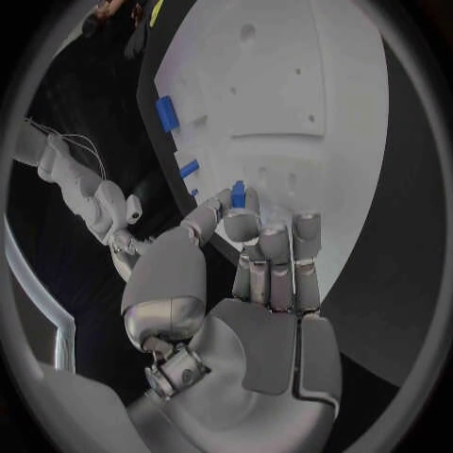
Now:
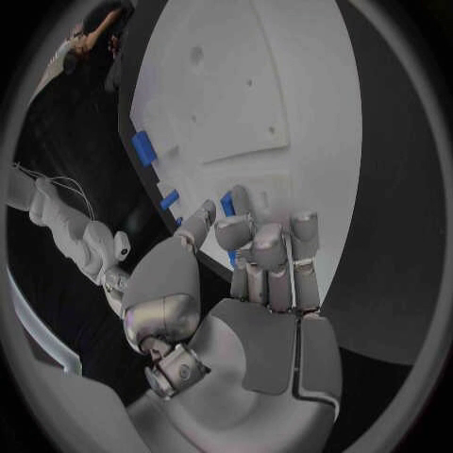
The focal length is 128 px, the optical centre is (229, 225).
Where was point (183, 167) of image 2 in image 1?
[208, 138]
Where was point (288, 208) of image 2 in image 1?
[313, 194]
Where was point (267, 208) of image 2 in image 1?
[293, 190]
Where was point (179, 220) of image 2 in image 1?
[194, 193]
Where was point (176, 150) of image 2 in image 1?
[204, 120]
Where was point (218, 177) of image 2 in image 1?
[246, 153]
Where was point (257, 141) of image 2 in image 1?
[295, 125]
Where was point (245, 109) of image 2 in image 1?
[289, 92]
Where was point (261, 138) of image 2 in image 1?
[300, 123]
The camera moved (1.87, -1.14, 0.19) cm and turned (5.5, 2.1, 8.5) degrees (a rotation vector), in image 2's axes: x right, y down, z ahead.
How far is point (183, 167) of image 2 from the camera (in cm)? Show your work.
Match in image 1: (208, 138)
Lens distortion: too large to triangulate
Depth: about 18.5 cm
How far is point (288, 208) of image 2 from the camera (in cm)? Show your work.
Match in image 1: (313, 194)
Lens distortion: too large to triangulate
Depth: about 10.4 cm
